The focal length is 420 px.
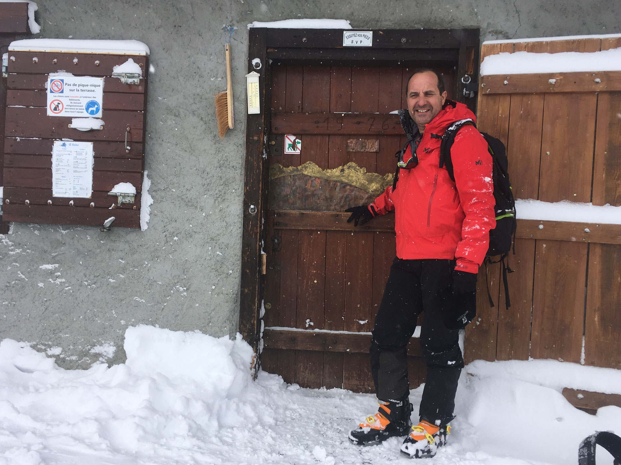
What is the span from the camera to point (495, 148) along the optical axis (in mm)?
2268

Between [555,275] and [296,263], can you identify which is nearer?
[555,275]

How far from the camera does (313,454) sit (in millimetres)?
2205

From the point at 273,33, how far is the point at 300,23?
0.62ft

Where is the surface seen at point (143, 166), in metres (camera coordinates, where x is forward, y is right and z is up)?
(2.83, -1.14, 0.45)

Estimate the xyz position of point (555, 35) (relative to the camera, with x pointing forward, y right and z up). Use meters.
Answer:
(2.59, 1.51, 1.21)

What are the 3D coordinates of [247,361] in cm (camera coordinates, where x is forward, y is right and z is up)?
(278, -42, -87)

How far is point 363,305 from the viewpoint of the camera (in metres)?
3.01

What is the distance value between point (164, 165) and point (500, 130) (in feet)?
7.17

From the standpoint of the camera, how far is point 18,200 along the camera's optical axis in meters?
2.85

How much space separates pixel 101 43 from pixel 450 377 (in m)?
3.04

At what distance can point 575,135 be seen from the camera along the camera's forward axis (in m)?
2.48

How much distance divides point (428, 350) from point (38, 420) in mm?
2169

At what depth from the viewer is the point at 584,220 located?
245 centimetres

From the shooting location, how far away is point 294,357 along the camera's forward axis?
3085 mm

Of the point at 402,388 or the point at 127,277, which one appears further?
the point at 127,277

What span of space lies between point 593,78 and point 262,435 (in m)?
2.78

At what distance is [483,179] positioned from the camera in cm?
207

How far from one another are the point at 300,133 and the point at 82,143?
1.50 meters

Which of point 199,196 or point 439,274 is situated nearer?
point 439,274

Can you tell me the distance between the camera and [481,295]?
261 cm
